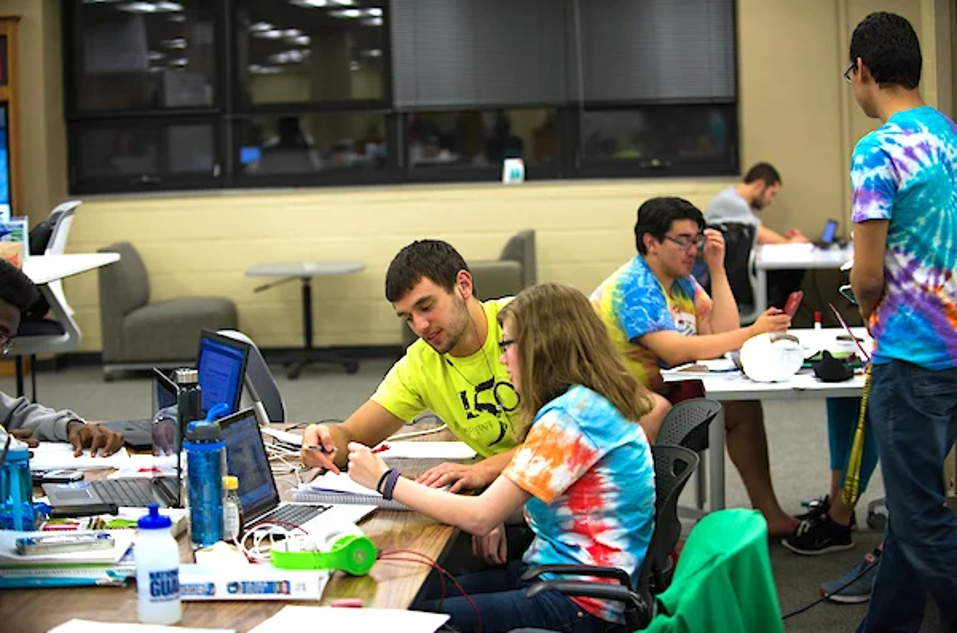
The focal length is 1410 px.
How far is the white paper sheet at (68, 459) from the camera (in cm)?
334.6
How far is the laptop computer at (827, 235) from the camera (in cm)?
875.8
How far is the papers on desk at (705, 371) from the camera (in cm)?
449.2
